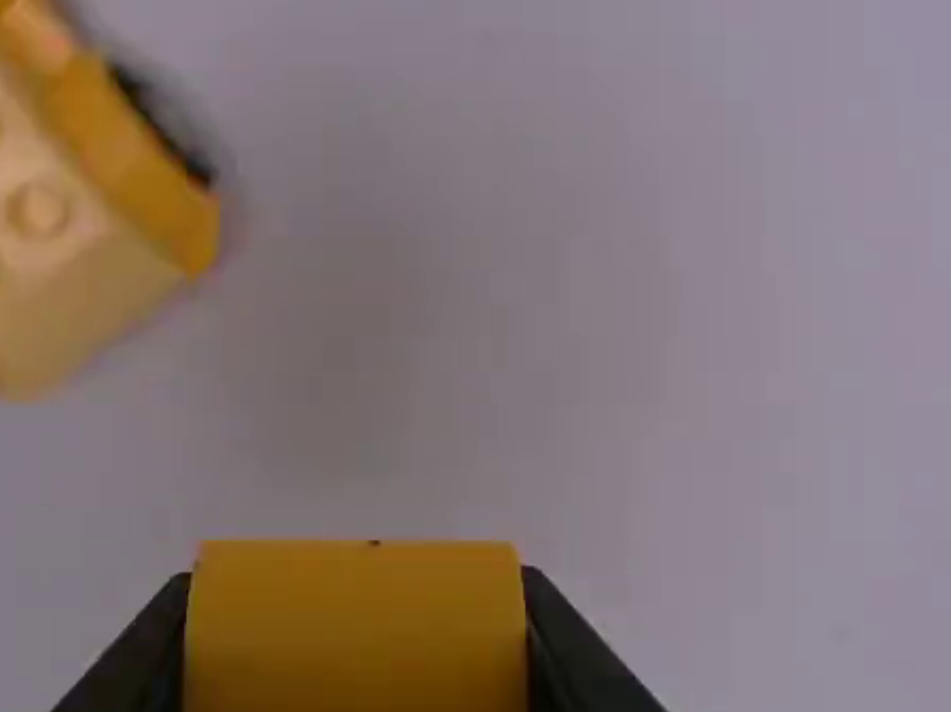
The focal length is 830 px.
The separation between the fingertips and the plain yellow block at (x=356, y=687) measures 0.7 inches.
